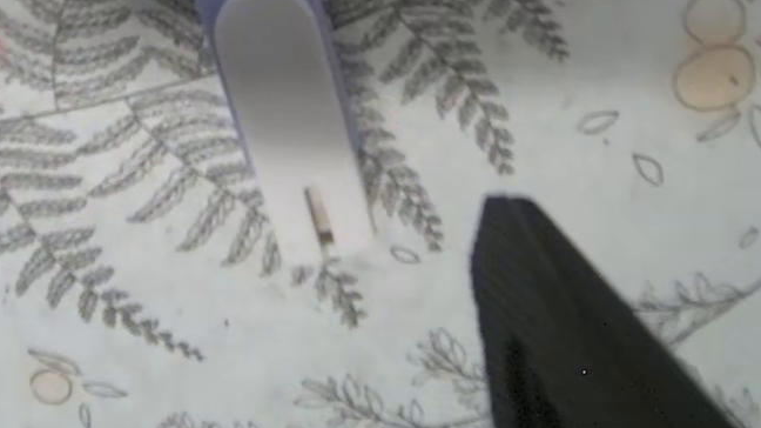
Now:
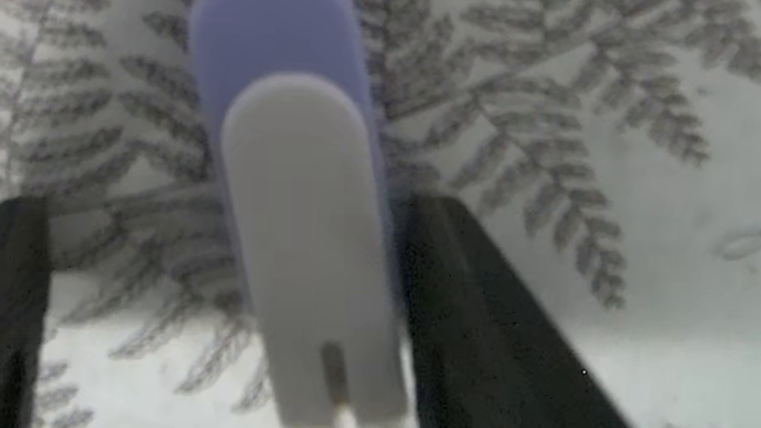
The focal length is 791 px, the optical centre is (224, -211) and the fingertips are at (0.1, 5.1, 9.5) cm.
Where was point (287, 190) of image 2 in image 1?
[265, 70]
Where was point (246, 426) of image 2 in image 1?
[231, 277]
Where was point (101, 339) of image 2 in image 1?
[120, 207]
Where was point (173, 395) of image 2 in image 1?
[175, 253]
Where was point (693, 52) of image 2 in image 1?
out of view
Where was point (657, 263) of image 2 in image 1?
[535, 139]
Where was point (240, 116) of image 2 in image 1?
[227, 15]
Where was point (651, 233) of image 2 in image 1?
[529, 114]
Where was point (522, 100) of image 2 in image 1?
[430, 11]
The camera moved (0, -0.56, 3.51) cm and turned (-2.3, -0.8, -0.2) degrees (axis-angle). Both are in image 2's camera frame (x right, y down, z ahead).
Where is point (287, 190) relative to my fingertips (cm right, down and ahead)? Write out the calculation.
Same point in image 1: (265, 70)
Lens distortion: small
Corrected for the turn = (265, 70) rotated by (2.3, 0.8, 0.2) degrees = (275, 35)
Parallax in y = 35 - 190 = -155 px
Pixels from centre = 35 - (-211) = 246 px
Depth = (focal length · move down - pixels from centre · move ahead) / parallax = (791 · (-0.56) - 246 · 3.51) / (-155) = (-442.96 - 863.46) / (-155) = -1306.42 / (-155) = 8.4 cm
Right of the camera ≈ 0.7 cm
Down from the camera ≈ 4.0 cm
From the fingertips = (right, down, depth) - fingertips = (0.7, 4.0, 8.4) - (0.1, 5.1, 9.5) = (0.6, -1.1, -1.1) cm
If I closed now, would that point be between the fingertips? maybe
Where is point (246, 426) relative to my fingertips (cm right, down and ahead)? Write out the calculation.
Same point in image 1: (231, 277)
Lens distortion: small
Corrected for the turn = (231, 277) rotated by (2.3, 0.8, 0.2) degrees = (240, 234)
Parallax in y = 234 - 426 = -192 px
Pixels from centre = 234 - (-211) = 445 px
Depth = (focal length · move down - pixels from centre · move ahead) / parallax = (791 · (-0.56) - 445 · 3.51) / (-192) = (-442.96 - 1561.95) / (-192) = -2004.91 / (-192) = 10.4 cm
Right of the camera ≈ 0.3 cm
Down from the camera ≈ 7.8 cm
From the fingertips = (right, down, depth) - fingertips = (0.3, 7.8, 10.4) - (0.1, 5.1, 9.5) = (0.2, 2.7, 0.9) cm
If I closed now, would that point be between the fingertips? no
